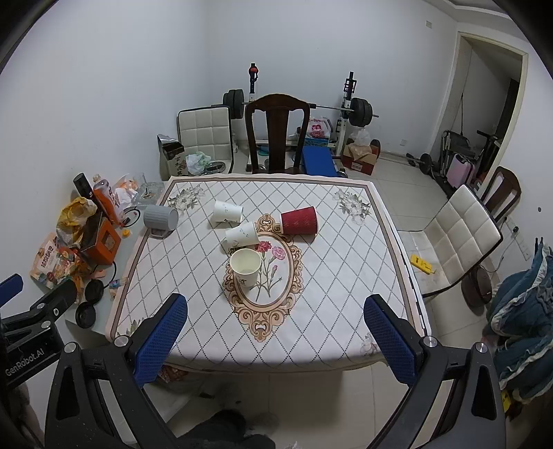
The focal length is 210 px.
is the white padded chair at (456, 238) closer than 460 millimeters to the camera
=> nope
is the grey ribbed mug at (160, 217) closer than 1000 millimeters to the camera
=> yep
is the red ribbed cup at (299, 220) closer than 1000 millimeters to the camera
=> yep
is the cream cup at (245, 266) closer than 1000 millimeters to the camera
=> yep
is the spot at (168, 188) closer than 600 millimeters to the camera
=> nope
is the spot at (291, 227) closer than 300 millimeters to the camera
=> nope
